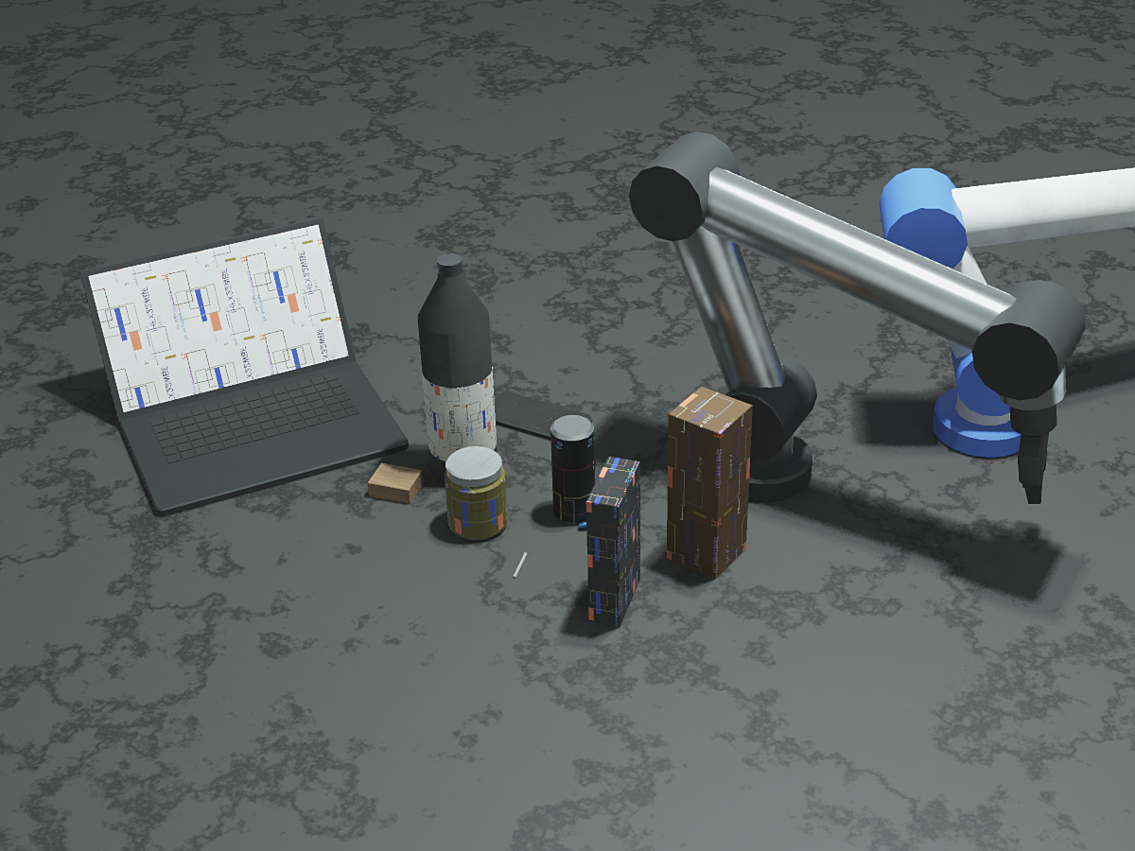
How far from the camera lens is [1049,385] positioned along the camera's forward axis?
1.846 meters

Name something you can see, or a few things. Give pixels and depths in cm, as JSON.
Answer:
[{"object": "phone", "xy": [529, 414], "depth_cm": 231.2}, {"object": "block", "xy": [395, 483], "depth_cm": 216.5}]

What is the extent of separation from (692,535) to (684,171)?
427mm

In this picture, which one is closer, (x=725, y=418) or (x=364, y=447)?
(x=725, y=418)

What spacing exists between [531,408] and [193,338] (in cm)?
47.4

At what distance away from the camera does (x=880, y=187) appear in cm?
285.7

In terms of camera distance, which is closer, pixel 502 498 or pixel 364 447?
pixel 502 498

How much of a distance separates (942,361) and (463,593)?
81.4cm

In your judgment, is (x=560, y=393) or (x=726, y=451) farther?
(x=560, y=393)

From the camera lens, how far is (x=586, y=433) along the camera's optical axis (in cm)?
205.5

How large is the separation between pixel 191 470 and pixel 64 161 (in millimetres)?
1037

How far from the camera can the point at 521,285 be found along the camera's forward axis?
8.588 feet

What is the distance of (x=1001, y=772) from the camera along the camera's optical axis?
176.5 cm

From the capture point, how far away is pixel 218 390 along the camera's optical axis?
2.362 meters

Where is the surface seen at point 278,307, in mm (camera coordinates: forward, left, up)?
(2380, 404, 164)

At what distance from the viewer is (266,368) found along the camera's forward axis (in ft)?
7.817

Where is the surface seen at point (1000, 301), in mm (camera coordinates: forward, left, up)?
(1875, -476, 137)

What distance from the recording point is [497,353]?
2458 millimetres
